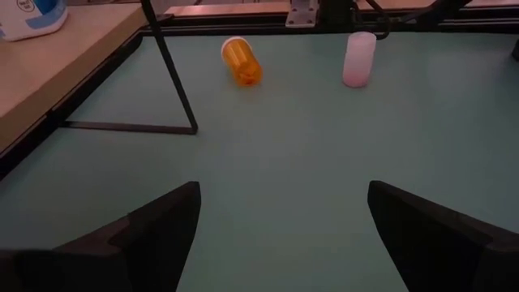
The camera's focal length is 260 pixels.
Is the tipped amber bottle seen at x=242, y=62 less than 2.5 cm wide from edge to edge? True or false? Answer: False.
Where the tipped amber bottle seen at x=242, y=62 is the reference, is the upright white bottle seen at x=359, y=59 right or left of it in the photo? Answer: Right.
